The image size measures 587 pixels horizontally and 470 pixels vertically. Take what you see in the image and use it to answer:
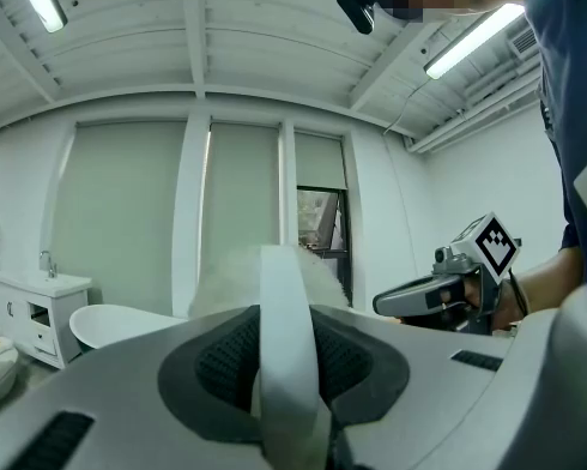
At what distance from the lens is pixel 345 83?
163.8 cm

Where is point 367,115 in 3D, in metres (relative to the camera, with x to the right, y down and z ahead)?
(0.964, -1.487, 1.954)

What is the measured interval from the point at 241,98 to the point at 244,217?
131.5cm

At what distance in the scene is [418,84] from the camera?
5.037ft

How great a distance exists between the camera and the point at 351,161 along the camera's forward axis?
2096 mm

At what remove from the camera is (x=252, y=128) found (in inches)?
71.68

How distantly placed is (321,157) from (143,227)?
2102 mm

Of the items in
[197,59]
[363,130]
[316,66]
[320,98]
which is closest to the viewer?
[197,59]

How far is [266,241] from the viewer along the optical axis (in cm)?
178.7

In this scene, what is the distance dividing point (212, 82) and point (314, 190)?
1.620 m

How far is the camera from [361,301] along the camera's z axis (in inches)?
77.25

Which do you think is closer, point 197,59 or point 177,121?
point 197,59

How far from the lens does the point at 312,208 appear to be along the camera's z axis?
85.11 inches

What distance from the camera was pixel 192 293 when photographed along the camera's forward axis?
136.0cm

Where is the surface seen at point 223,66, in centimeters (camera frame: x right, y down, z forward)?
(-66.7, -166.6, 128.0)

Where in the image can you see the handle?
(286, 357)

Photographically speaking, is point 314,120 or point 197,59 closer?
point 197,59

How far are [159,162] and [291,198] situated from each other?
1.391 m
